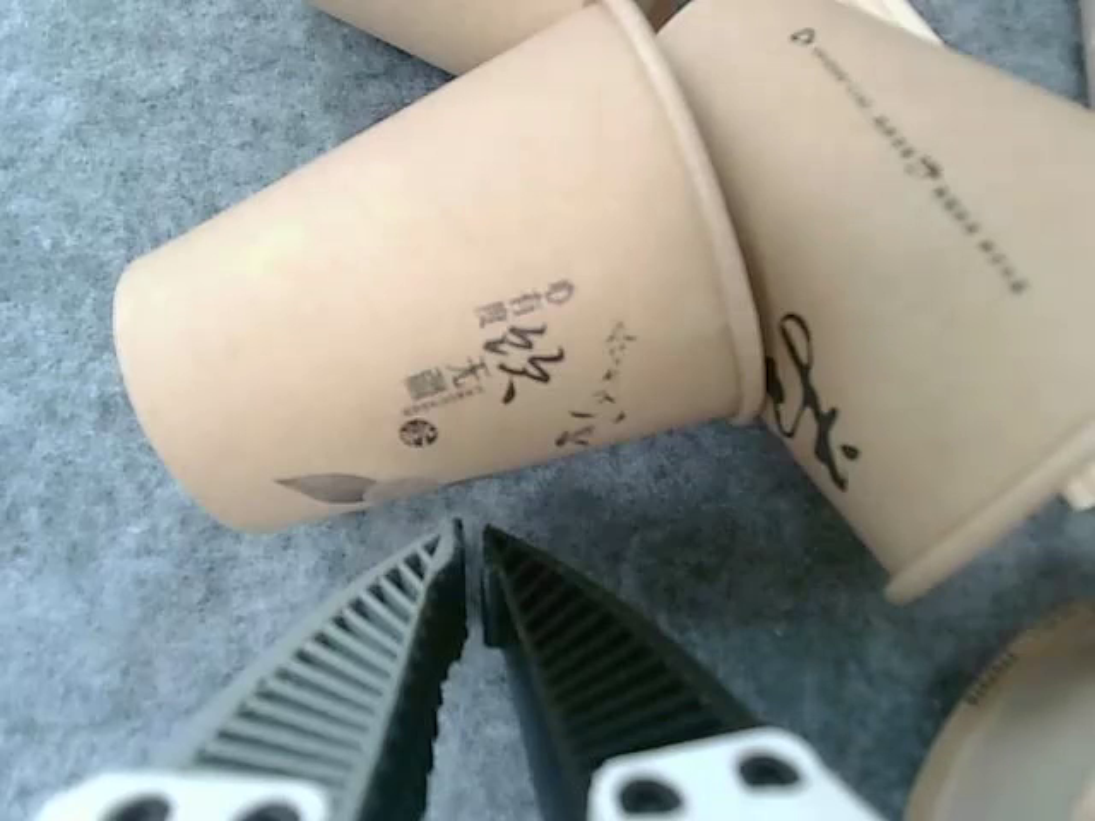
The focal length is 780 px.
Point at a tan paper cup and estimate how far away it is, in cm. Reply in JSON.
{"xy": [500, 283], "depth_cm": 10.3}
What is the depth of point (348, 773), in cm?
7.7
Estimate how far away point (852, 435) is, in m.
0.097
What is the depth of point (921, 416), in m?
0.089
